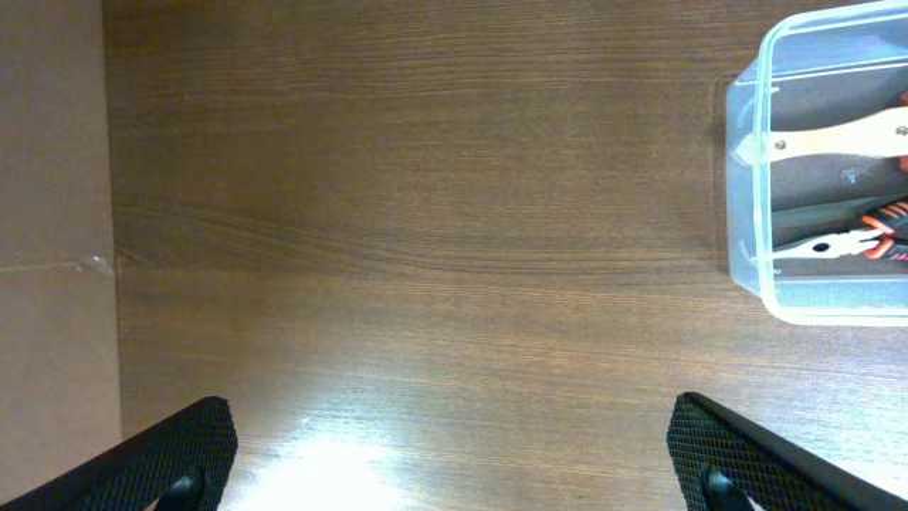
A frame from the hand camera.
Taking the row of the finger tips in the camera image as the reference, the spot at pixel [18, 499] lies below it.
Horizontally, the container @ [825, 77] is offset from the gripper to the right.
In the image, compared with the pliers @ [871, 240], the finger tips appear lower.
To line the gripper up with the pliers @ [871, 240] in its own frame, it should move 30.8 centimetres to the right and 6.5 centimetres down.
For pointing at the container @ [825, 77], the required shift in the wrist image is up.
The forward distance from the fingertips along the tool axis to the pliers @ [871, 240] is 24.0 centimetres.
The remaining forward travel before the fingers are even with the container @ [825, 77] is 30.5 centimetres.
